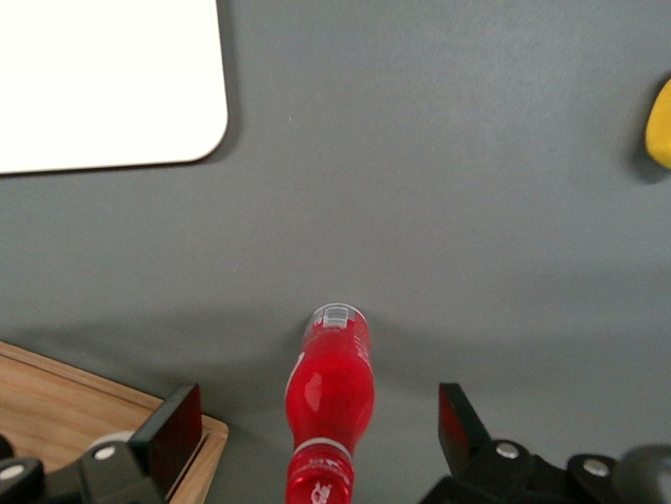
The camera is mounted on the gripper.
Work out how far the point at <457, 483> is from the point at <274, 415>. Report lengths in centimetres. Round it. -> 29 centimetres
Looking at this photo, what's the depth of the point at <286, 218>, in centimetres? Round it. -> 32 centimetres
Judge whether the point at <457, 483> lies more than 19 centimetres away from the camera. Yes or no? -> no
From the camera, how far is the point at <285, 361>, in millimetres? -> 337 millimetres
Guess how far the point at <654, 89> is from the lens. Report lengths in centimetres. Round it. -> 30 centimetres
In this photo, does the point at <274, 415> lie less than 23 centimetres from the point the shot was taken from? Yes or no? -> no
